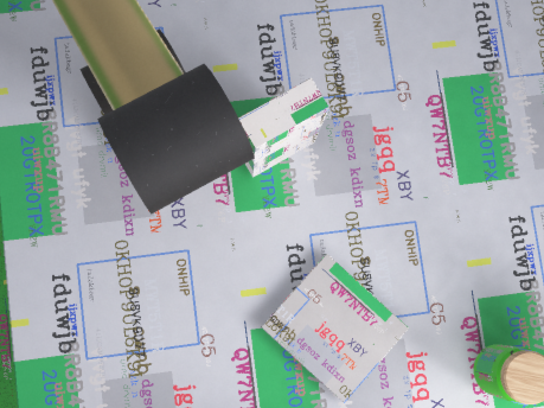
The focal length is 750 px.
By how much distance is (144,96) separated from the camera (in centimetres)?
59.1

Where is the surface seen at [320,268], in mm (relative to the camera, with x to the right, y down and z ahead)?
(61, 82, 950)

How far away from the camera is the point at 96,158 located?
3.213 feet

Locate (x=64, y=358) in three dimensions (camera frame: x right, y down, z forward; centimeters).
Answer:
(-25.7, 19.2, 94.3)

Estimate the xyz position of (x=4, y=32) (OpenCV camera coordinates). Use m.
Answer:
(-0.349, -0.223, 0.997)

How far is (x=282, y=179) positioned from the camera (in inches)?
38.78

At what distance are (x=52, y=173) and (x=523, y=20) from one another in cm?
66.2

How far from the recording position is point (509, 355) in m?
0.869

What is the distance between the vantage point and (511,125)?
39.66 inches

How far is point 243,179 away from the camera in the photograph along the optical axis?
98.3 cm

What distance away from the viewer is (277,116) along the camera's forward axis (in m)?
0.816

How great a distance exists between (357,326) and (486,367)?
0.163m

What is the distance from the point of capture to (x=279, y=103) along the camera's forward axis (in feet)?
2.683

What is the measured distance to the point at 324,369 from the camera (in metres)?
0.933
